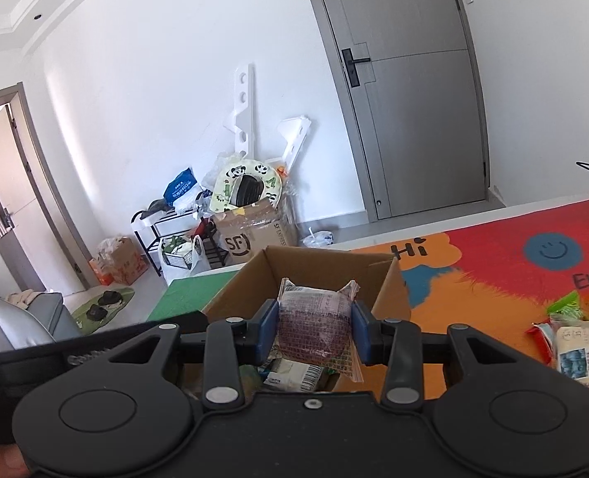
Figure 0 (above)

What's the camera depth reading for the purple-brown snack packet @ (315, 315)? 0.128 m
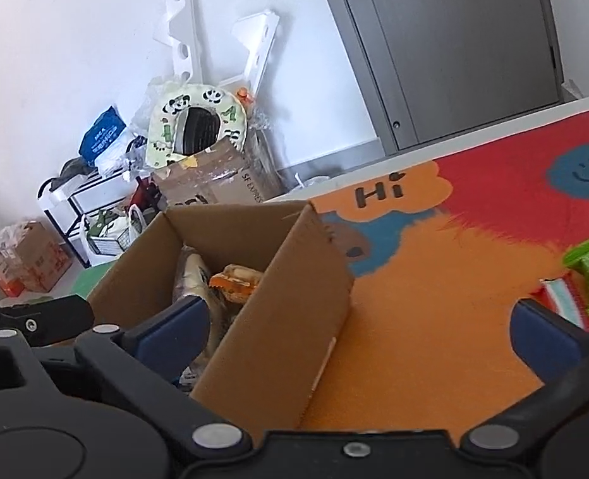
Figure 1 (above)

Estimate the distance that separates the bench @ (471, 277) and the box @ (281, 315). 0.156 m
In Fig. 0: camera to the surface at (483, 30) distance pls 1.129 m
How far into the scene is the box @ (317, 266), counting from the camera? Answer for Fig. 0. 0.321 m
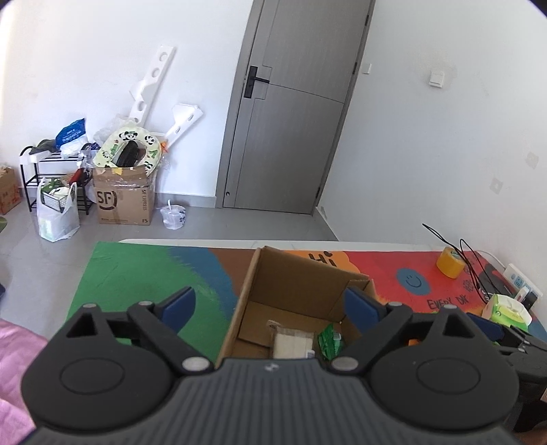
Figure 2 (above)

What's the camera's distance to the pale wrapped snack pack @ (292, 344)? 0.280 m
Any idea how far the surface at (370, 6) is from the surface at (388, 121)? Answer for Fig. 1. 0.505 m
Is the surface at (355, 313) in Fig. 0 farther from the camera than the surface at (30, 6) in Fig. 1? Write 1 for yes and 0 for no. 0
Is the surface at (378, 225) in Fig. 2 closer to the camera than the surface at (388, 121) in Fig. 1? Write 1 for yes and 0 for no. 1
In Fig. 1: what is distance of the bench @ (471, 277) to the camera 0.344 m
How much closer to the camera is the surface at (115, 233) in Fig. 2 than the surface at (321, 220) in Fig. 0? 0.601 m
